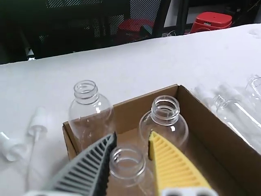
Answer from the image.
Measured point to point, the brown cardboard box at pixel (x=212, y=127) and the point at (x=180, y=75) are 149 millimetres apart.
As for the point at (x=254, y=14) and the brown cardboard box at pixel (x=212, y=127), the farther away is the point at (x=254, y=14).
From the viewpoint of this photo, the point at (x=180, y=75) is 357 millimetres away.
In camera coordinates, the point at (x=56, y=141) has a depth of 276 millimetres.
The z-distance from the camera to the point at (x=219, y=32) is 462 millimetres.
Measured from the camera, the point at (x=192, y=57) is 397 millimetres away.
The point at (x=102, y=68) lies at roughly 405 millimetres from the camera.
